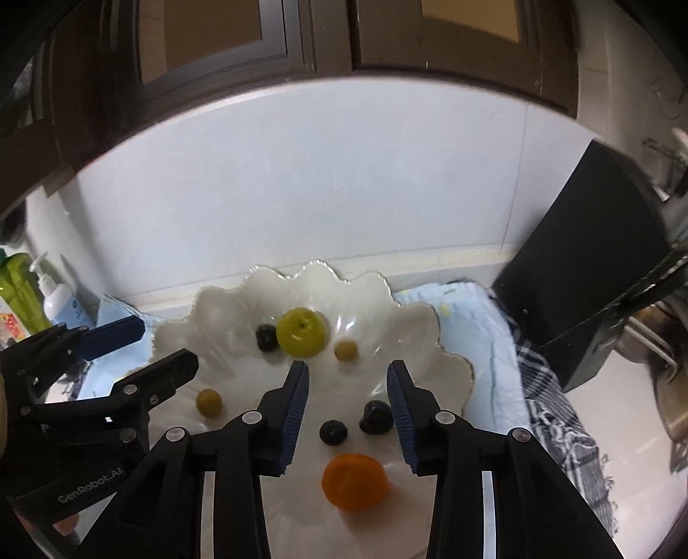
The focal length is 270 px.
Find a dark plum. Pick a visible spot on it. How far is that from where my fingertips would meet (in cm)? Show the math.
Where the fingertips would meet: at (349, 368), depth ~ 12.9 cm
Dark plum: at (265, 337), depth ~ 25.3 cm
Forward = object depth - fingertip depth = 25.3 - 12.9 = 12.4 cm
Right of the fingertips ~ -8.2 cm
Down from the fingertips ~ 0.5 cm
Straight-line distance = sqrt(forward**2 + right**2 + down**2) = sqrt(12.4**2 + (-8.2)**2 + 0.5**2) = 14.9 cm
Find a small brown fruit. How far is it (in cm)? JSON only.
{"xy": [345, 350], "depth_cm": 24.6}
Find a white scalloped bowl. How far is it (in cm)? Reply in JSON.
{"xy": [446, 365], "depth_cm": 18.4}
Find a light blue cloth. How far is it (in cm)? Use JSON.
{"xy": [481, 326], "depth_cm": 24.4}
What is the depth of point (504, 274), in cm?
28.7
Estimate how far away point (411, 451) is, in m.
0.067
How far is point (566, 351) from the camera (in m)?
0.186
